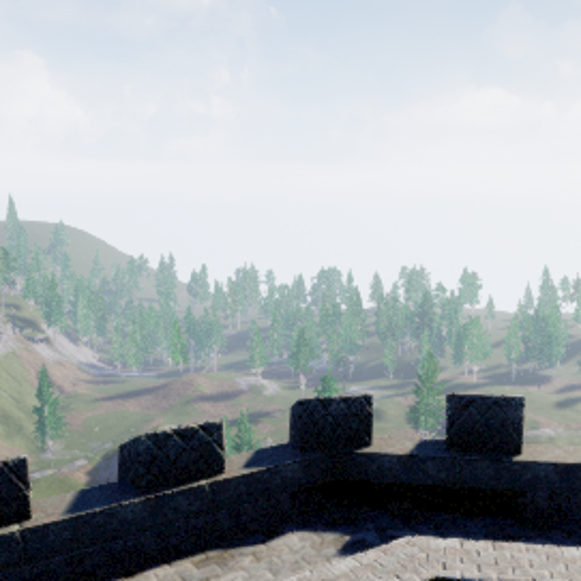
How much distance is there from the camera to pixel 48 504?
10.4 m

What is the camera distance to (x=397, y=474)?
11.9 meters

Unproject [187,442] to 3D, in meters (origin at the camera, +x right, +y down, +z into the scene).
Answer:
(-1.51, 2.46, 10.92)

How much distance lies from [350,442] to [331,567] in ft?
13.8

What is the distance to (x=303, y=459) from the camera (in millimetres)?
11813

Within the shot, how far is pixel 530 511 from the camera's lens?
1131 centimetres

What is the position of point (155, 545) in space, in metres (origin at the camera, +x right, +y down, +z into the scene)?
(-1.95, 3.94, 10.60)

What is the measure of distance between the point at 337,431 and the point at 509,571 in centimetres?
483

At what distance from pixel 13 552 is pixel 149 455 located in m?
2.11

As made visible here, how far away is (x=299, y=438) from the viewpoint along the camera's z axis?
12.2 meters

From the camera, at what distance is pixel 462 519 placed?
11.4 meters

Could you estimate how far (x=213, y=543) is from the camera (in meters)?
11.1

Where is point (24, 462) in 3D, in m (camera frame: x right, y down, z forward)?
(-3.51, 2.41, 9.80)

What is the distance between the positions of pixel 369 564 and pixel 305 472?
3.80 m

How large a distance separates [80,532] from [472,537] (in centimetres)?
598

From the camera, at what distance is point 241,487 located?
36.9 feet

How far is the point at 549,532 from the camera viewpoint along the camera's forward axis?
10.8 metres

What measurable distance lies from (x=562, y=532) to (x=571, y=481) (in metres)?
0.87
